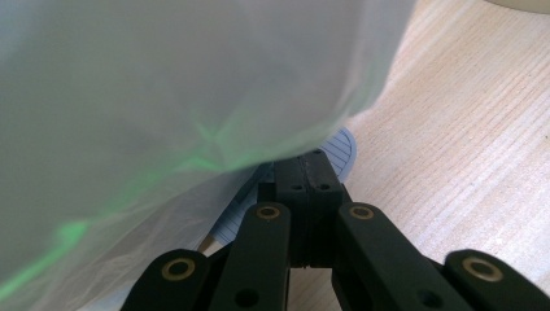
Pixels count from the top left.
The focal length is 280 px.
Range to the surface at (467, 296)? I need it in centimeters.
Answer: approximately 4.9 cm
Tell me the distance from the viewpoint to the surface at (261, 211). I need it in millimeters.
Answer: approximately 70 mm
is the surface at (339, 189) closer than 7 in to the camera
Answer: yes
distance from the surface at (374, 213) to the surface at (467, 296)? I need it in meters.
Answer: approximately 0.024 m
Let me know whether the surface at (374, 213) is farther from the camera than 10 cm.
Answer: no
